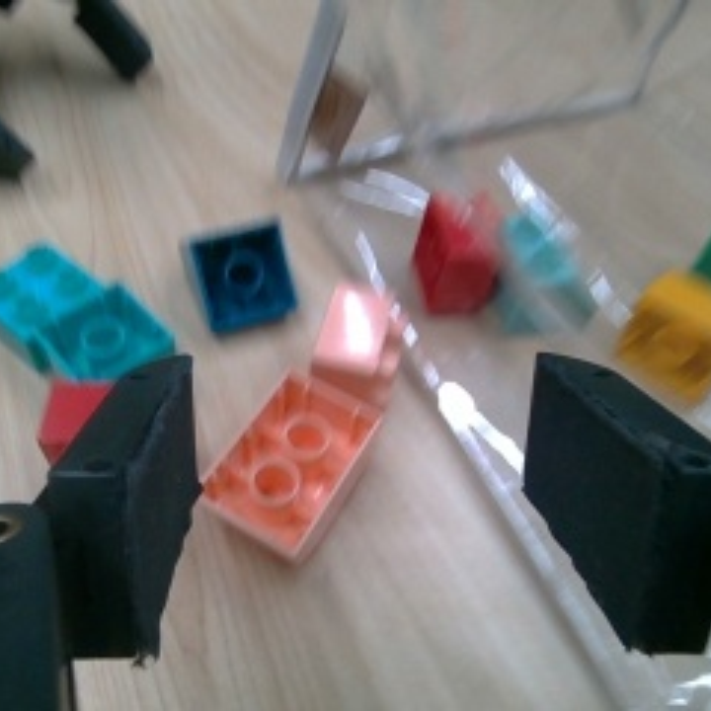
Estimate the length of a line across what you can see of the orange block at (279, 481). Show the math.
Real size ≈ 4.8 cm
Edge pixels: (246, 535), (337, 389)
Size in the image = √((337 − 246)² + (535 − 389)²) = 172 px
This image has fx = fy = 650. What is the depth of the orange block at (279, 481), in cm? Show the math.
Depth = focal length × real size ÷ size in the image = 650 × 4.8 ÷ 172 = 18.1 cm
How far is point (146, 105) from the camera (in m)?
0.312
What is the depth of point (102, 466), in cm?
7.0
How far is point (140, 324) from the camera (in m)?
0.201
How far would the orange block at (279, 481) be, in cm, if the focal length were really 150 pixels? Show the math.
Depth = focal length × real size ÷ size in the image = 150 × 4.8 ÷ 172 = 4.2 cm
